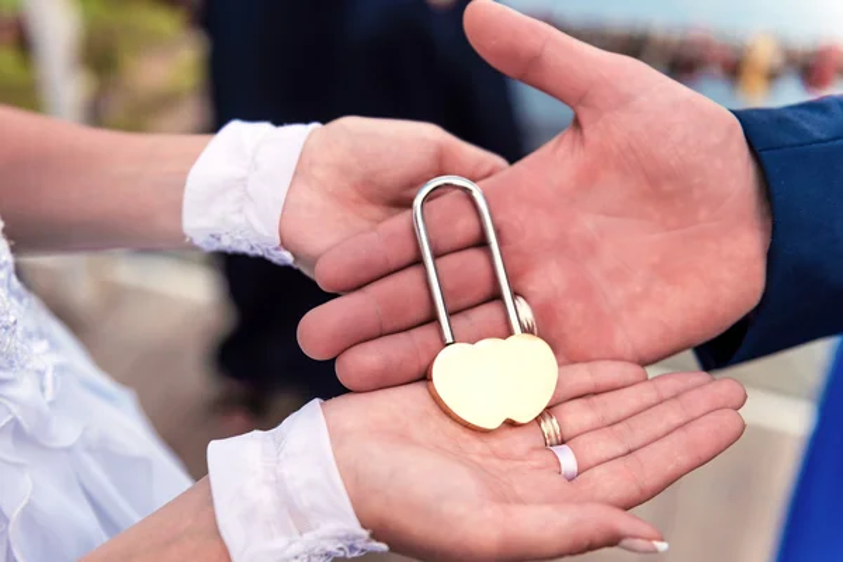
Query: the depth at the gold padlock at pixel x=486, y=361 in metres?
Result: 0.405 meters.
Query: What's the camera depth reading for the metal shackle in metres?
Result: 0.414 meters.
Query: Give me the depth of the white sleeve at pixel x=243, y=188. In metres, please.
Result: 0.441 meters.
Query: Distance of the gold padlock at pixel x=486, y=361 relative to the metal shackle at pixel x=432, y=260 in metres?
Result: 0.041 meters.
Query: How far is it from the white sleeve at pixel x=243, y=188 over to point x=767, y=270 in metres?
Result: 0.196 meters.
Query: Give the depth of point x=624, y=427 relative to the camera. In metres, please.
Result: 0.387 meters.
